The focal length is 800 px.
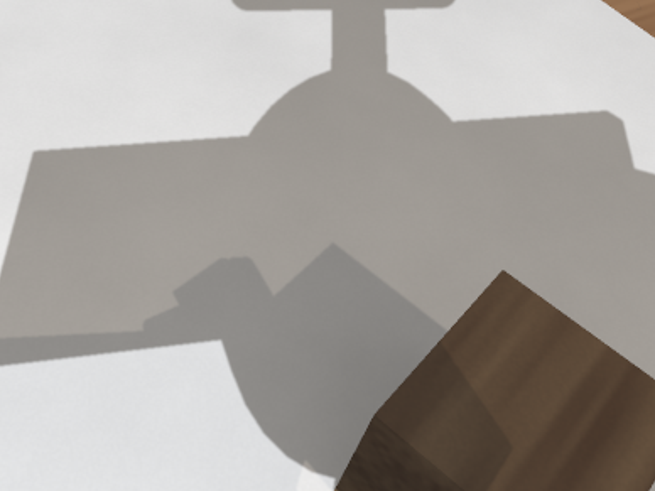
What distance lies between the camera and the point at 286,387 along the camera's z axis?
16.1cm

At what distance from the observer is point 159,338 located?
0.533 ft

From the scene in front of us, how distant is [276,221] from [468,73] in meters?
0.078

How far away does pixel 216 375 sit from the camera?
160mm

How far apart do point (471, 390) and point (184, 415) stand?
0.193 feet

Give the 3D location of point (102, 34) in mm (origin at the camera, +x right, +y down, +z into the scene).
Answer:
(-61, -57, 211)

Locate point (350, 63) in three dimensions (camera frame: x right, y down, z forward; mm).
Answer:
(6, -50, 219)

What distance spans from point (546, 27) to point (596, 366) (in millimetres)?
140

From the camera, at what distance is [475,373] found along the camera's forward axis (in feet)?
0.417

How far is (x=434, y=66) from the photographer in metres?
0.224

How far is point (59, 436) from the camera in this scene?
5.81 inches

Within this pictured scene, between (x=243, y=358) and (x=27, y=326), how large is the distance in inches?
1.75

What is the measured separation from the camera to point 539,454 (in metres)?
0.121

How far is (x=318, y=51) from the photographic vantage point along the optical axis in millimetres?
220
